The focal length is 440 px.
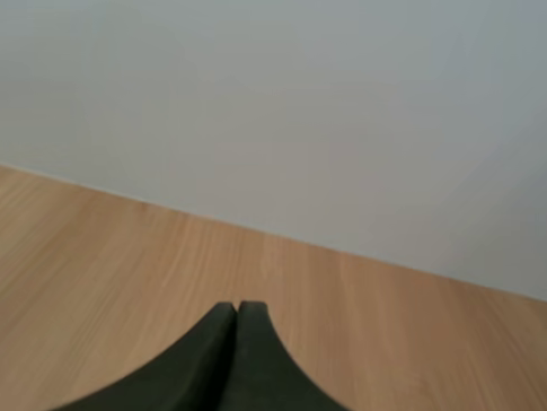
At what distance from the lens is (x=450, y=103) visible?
15.74 inches

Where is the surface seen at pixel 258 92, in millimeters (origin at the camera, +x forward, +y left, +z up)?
(402, 13, 104)

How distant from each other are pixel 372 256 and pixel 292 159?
14.6 centimetres

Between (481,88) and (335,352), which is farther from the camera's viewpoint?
(481,88)

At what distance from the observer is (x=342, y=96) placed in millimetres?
400

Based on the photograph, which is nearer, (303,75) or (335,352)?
(335,352)

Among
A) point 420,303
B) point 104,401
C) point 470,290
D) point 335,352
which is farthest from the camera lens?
point 470,290

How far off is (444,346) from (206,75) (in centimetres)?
32.5

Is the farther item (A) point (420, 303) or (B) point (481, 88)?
(A) point (420, 303)

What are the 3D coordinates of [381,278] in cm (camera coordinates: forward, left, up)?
(45.4, -11.3, -7.6)

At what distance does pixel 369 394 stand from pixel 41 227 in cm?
30.6

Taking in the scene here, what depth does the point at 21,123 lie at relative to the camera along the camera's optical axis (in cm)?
43.1

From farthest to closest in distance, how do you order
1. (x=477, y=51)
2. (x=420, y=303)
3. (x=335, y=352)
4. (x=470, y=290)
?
(x=470, y=290)
(x=420, y=303)
(x=477, y=51)
(x=335, y=352)

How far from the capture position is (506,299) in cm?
48.3

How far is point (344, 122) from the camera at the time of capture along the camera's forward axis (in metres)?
0.413

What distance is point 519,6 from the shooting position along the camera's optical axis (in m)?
0.358

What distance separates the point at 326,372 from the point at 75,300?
0.194 metres

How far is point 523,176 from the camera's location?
0.433 m

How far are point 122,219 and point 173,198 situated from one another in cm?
5.8

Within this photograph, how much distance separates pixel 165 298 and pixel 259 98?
19.5cm

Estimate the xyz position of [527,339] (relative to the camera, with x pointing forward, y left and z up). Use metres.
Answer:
(0.428, -0.255, -0.134)

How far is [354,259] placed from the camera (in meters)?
0.472

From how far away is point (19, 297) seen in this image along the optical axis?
316 millimetres
